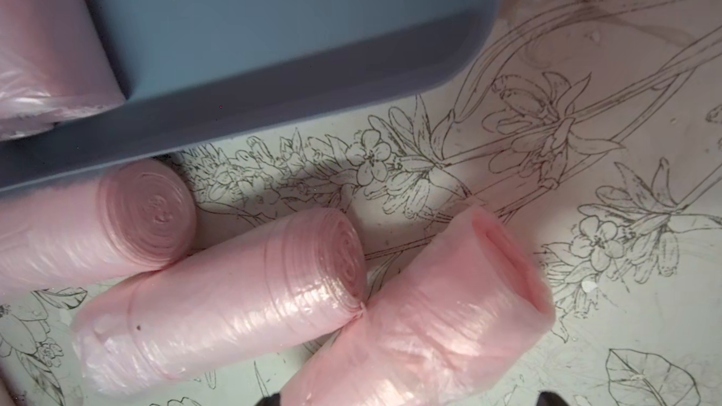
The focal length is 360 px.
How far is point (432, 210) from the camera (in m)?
0.163
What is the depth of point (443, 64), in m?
0.143
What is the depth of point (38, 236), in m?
0.154
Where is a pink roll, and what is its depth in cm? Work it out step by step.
Position in the image: (451, 322)
Edges: (359, 318), (444, 405)
Size in the image = √((444 − 359)² + (405 − 318)²) = 122 px
Actual size ≈ 4.3 cm
Depth = focal length × actual size / size in the image = 360 × 4.3 / 122 = 12.7 cm
